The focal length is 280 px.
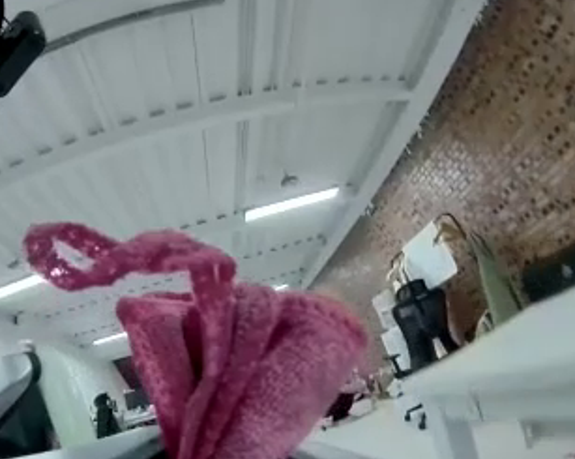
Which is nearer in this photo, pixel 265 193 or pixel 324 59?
pixel 324 59

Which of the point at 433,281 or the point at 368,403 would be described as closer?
the point at 433,281

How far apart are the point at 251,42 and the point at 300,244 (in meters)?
4.024

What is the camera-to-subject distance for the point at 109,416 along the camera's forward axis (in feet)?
6.980

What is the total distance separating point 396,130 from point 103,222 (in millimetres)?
3445

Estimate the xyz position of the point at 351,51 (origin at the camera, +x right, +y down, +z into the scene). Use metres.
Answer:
(0.620, -1.570, 2.472)

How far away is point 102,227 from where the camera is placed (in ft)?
9.293

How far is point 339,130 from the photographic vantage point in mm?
3284

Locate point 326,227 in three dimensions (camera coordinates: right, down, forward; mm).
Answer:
(724, -40, 5404)

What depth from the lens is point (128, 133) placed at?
6.562 ft

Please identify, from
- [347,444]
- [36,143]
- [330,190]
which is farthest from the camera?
[330,190]

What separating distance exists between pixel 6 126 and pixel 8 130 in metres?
0.036

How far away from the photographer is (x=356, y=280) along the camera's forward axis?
4.731m

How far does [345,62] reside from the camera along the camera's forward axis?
2.560 m

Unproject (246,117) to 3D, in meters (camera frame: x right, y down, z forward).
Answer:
(-0.309, -0.946, 2.354)

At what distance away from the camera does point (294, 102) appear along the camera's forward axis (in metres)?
2.462

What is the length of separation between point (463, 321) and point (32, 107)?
167.64 inches

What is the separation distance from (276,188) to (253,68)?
5.625 feet

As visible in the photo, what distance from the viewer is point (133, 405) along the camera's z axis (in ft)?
13.705

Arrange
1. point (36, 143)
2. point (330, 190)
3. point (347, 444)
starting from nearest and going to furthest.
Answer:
1. point (36, 143)
2. point (347, 444)
3. point (330, 190)

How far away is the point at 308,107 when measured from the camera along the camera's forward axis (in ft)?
8.432

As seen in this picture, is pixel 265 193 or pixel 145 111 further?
pixel 265 193

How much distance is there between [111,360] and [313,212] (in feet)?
17.631
